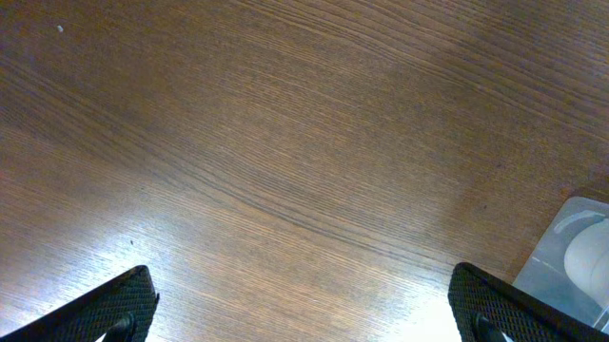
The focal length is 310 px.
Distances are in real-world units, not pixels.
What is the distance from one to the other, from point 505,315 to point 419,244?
21.8cm

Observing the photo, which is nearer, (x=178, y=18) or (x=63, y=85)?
(x=178, y=18)

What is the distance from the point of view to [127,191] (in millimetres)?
290

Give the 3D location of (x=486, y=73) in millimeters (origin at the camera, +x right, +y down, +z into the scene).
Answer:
(143, -78, 243)

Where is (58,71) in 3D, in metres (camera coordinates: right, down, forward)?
(-0.218, -0.089, 0.270)

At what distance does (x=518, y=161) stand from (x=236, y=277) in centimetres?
27.3

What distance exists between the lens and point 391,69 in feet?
0.813

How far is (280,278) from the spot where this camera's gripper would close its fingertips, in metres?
0.215

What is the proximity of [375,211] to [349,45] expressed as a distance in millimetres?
142

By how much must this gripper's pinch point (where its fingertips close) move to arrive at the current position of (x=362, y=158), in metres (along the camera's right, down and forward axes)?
(0.049, -0.045, 0.170)

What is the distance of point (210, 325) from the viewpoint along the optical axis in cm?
31.6

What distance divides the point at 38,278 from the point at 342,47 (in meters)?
0.382

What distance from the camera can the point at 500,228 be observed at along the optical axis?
0.269m

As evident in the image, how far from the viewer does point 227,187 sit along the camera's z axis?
11.06 inches

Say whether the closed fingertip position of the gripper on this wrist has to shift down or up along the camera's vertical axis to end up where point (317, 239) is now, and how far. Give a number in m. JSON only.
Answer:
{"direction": "down", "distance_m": 0.029}

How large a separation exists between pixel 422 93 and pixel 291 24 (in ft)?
0.390

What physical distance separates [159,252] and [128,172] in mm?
83

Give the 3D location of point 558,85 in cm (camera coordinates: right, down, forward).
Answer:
(19.9, -6.8, 24.0)

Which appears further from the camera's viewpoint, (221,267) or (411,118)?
(221,267)

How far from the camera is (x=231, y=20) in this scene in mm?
249

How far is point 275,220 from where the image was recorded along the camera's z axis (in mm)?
285

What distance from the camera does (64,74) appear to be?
27.0 cm

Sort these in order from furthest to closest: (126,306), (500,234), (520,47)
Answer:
(500,234), (520,47), (126,306)

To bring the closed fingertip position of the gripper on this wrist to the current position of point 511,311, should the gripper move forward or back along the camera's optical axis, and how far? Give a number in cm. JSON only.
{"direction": "back", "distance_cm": 2.7}

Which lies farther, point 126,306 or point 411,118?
point 411,118

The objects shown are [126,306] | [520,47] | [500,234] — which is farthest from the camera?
[500,234]

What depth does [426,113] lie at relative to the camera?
0.830ft
